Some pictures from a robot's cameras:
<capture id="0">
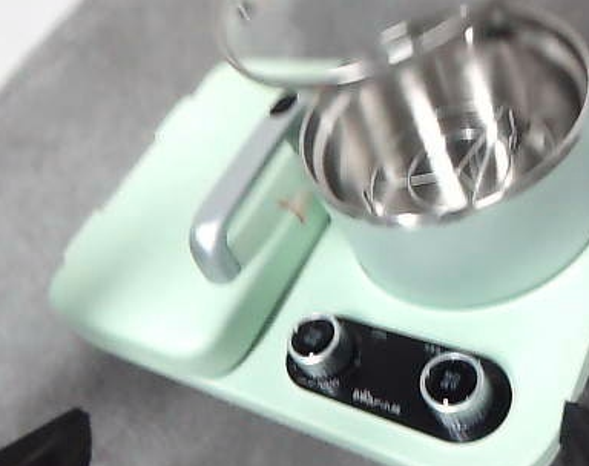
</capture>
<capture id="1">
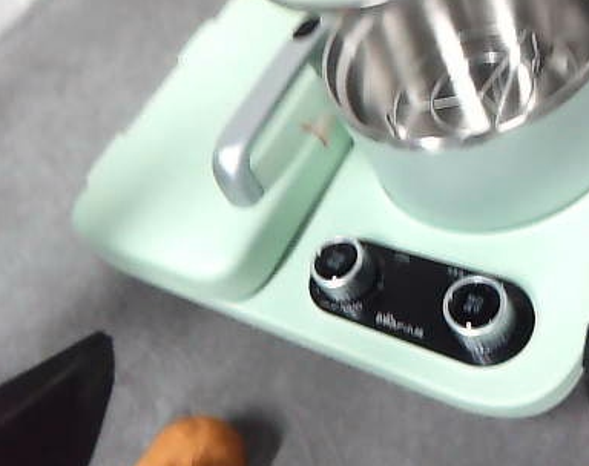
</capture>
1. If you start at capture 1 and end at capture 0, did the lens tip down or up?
up
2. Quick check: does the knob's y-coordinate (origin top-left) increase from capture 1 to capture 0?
yes
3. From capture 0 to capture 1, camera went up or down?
down
